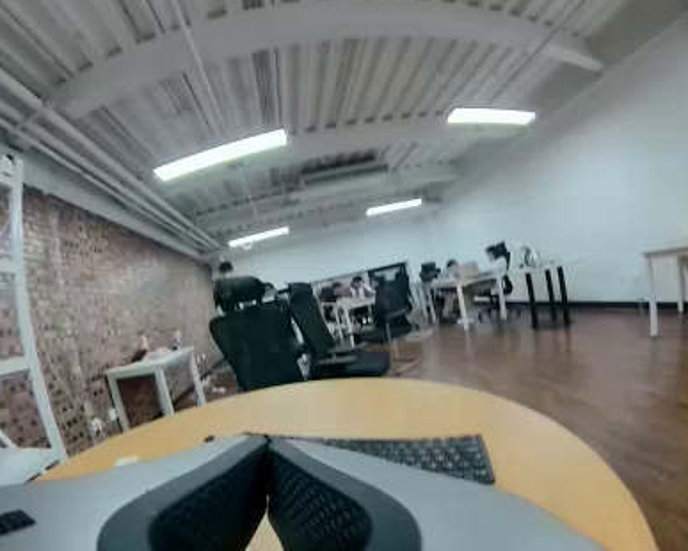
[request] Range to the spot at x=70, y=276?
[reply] 141.5 cm
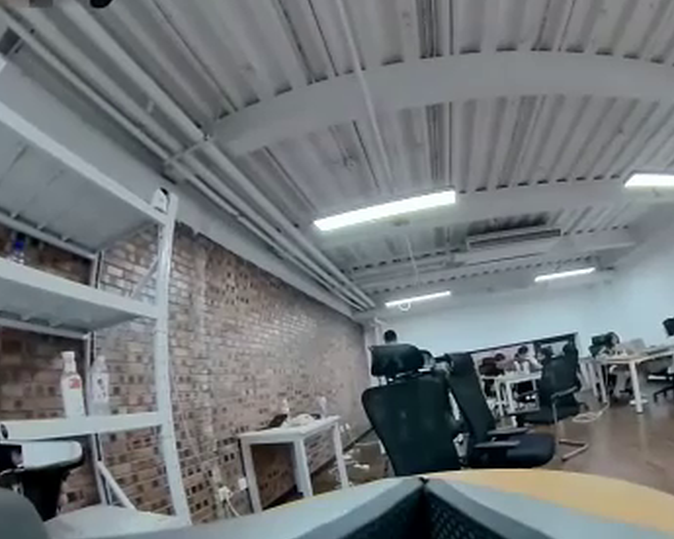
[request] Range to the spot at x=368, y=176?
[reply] 278.4 cm
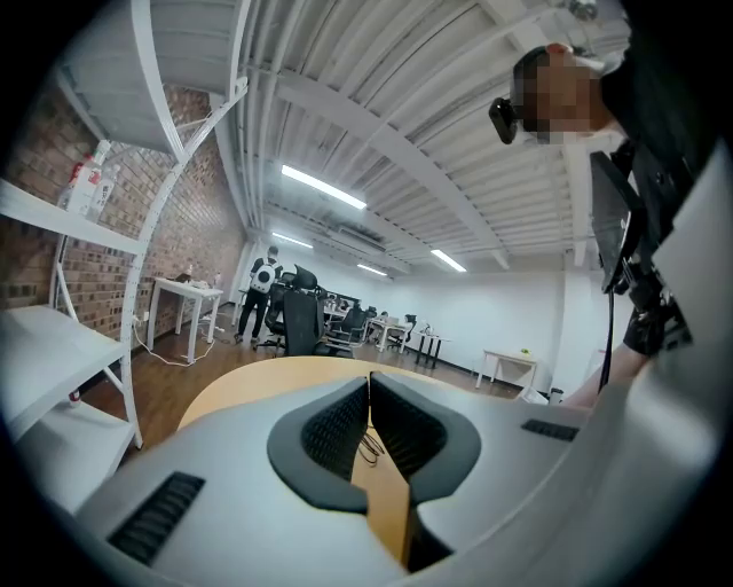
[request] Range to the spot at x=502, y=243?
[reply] 281.0 cm
